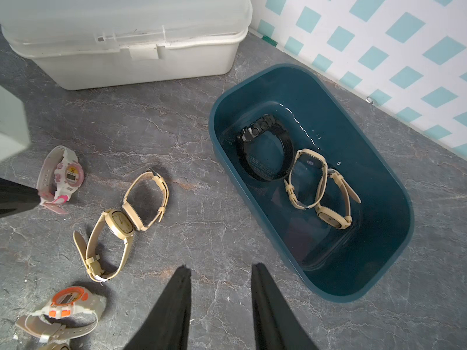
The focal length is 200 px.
Before the grasp: does the black watch at pixel (267, 123) fit within a 0.05 m grip aperture? Yes or no?
no

